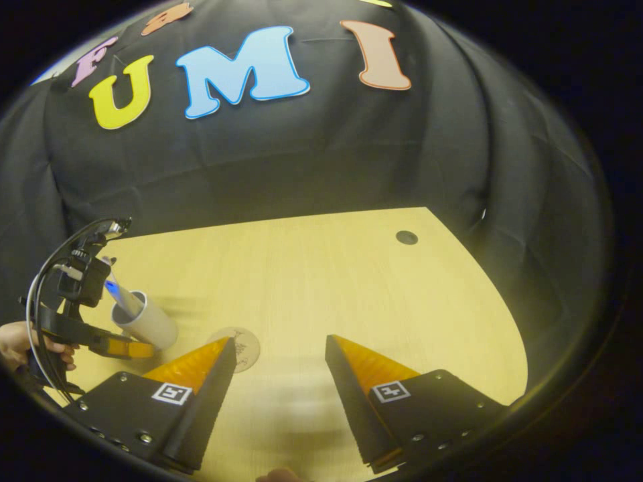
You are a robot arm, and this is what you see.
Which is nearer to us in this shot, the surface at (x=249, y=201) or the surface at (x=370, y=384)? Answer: surface at (x=370, y=384)
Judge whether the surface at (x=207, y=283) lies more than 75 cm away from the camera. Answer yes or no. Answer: no
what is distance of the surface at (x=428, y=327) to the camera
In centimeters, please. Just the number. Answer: 28
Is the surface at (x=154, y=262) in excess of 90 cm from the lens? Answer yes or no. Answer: no
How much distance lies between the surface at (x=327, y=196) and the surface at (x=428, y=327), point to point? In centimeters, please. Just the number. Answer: 44
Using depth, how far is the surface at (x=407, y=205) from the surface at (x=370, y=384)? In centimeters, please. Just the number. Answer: 62
